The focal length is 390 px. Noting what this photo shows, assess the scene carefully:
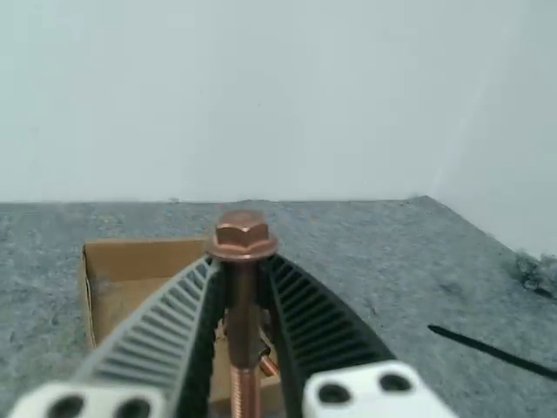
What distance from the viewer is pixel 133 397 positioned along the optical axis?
0.07 meters

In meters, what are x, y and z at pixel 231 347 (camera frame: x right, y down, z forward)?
(-0.014, 0.043, 0.122)

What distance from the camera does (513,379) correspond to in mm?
364

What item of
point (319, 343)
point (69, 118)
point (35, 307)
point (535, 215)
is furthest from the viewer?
point (535, 215)

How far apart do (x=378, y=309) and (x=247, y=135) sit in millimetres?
262

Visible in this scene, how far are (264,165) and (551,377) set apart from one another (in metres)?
0.40

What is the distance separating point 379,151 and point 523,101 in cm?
24.3

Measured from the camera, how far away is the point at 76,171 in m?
0.41

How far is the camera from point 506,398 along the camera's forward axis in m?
0.34

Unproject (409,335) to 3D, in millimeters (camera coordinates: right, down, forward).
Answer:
(127, 121, 379)

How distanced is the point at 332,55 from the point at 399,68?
0.13 m

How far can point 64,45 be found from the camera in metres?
0.35

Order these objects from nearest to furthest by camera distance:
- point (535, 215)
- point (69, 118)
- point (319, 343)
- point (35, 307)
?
point (319, 343)
point (35, 307)
point (69, 118)
point (535, 215)

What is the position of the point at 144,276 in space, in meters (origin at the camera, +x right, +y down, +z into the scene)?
(-0.113, 0.057, 0.335)

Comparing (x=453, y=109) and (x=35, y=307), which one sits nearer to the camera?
(x=35, y=307)

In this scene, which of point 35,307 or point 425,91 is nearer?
point 35,307

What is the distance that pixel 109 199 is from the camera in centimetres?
44.7

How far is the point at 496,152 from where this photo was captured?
26.54 inches

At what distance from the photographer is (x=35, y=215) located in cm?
38.6

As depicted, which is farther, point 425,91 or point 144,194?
point 425,91

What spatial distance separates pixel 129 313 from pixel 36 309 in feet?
0.21

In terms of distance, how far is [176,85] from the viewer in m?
0.42

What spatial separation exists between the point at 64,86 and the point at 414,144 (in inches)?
21.15
